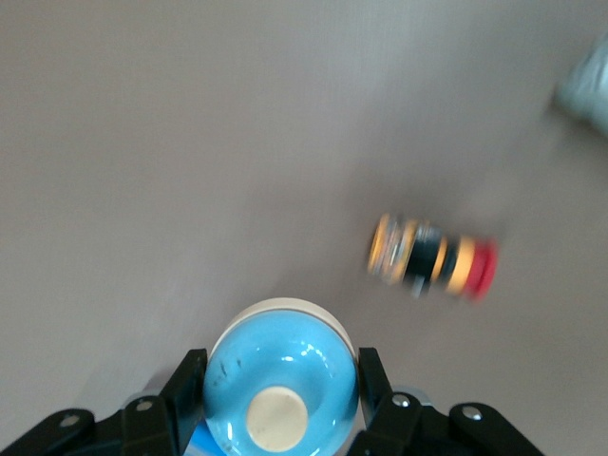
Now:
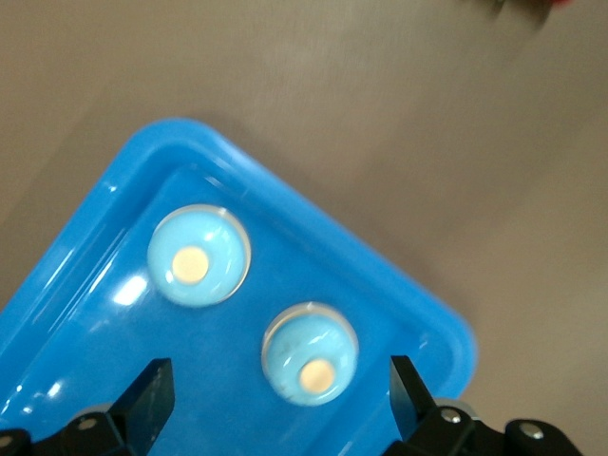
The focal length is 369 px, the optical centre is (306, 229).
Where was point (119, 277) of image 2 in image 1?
out of view
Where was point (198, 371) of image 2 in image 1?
out of view
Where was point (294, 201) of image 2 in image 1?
out of view
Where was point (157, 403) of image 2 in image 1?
on the gripper
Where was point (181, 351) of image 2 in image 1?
out of view
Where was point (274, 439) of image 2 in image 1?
out of view
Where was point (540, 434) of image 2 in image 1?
on the gripper
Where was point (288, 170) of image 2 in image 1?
hidden
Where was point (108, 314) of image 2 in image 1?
out of view
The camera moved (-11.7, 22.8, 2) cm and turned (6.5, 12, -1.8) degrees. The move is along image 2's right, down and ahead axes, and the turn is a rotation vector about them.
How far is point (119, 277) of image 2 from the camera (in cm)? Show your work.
Same point in image 1: out of view, so can't triangulate
Estimated depth ≈ 24.1 cm
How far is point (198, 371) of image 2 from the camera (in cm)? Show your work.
Same point in image 1: out of view, so can't triangulate
Estimated depth ≈ 25.6 cm
